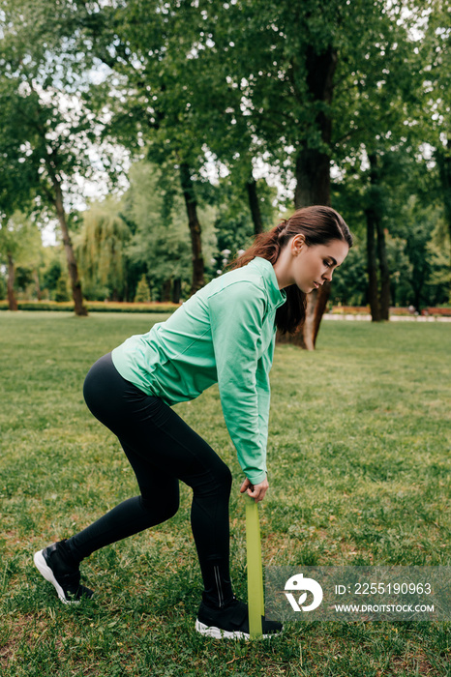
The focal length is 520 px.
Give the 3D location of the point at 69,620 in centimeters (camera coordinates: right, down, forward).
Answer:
(-78, 141, 258)

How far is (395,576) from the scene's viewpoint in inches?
118

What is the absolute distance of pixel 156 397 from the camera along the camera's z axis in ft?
7.30

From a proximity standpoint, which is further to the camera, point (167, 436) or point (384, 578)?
point (384, 578)

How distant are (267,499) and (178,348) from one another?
2282 mm

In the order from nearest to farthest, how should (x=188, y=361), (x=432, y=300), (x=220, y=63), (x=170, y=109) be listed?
(x=188, y=361) → (x=220, y=63) → (x=170, y=109) → (x=432, y=300)

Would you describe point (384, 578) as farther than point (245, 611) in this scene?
Yes

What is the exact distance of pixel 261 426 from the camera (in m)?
2.38

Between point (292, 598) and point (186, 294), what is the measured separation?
53.9 metres

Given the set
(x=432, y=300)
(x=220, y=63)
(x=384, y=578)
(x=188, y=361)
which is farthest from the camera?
(x=432, y=300)

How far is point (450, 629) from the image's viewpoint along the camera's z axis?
253 centimetres

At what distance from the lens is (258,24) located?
39.4ft

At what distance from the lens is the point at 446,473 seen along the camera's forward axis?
15.6 ft

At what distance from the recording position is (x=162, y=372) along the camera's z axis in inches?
86.7

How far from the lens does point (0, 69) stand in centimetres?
2397

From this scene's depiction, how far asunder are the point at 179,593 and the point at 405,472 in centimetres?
274

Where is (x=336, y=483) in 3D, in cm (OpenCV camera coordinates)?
(95, 123, 441)

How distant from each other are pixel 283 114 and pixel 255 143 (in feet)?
6.43

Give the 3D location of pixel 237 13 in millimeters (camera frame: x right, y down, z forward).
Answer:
(297, -7990, 12688)

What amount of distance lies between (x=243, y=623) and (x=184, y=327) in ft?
4.66

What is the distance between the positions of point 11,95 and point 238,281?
83.9 ft

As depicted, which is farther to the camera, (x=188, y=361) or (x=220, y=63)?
(x=220, y=63)

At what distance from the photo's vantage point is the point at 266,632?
7.98 feet
